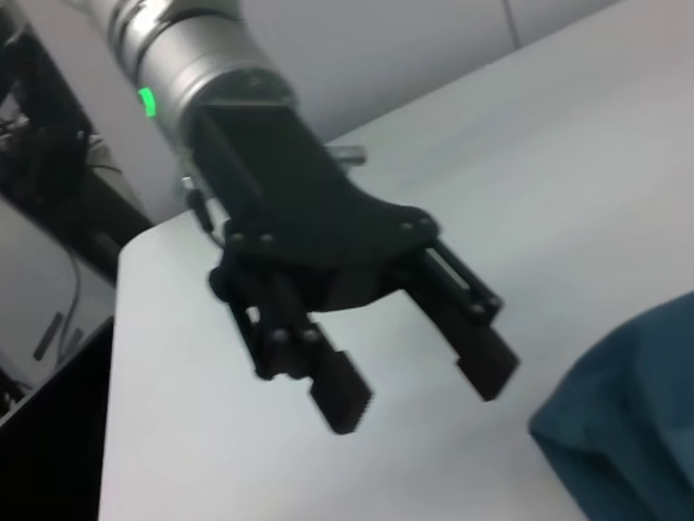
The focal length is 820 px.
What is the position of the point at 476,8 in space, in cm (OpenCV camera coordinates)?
(12.0, -23.4, 77.6)

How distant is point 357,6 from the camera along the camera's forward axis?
0.745 meters

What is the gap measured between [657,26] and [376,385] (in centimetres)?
41.8

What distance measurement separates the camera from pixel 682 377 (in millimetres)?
317

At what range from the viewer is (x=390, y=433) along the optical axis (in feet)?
1.355

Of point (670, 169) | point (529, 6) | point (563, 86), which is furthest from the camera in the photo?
point (529, 6)

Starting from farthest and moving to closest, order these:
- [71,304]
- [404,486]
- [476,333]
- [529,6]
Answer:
[71,304] > [529,6] > [404,486] > [476,333]

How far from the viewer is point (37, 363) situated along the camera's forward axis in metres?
1.601

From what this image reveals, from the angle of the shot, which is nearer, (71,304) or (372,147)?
(372,147)

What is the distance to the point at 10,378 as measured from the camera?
1599mm

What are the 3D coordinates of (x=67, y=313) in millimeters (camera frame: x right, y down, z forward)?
(-552, 104, 1622)

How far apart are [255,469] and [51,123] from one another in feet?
3.993

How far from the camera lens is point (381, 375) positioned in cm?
45.3

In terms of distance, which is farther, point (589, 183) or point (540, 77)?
point (540, 77)

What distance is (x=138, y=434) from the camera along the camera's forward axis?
1.629 feet

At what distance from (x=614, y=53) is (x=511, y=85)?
0.269 ft

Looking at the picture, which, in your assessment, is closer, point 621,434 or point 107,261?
point 621,434

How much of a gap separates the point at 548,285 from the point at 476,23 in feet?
1.310

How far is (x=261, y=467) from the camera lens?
16.88 inches

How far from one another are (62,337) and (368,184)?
1.144m

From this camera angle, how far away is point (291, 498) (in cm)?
40.1

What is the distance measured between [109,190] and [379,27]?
102.4 cm

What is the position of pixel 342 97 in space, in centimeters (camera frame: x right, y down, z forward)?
(-0.4, -15.4, 78.1)
